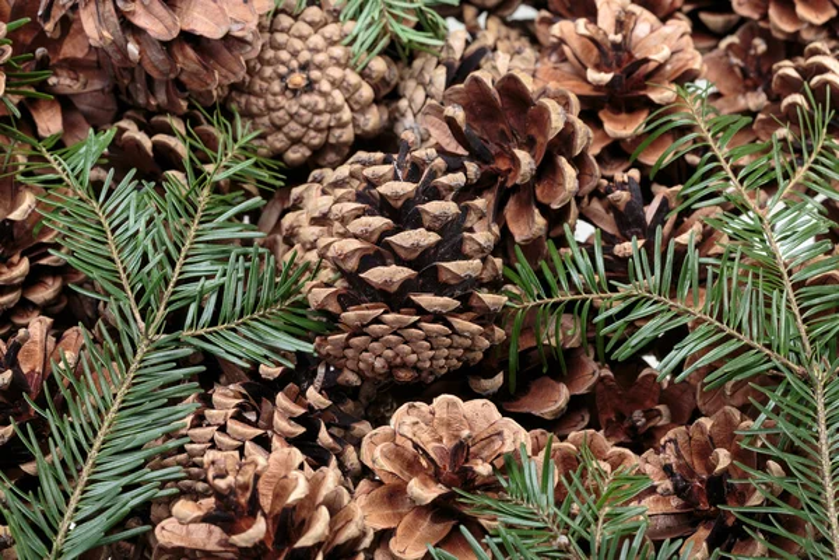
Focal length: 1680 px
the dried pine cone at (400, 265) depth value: 416 mm
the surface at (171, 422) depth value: 409 mm
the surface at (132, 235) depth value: 440 mm
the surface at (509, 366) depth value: 437 mm
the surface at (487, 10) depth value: 507 mm
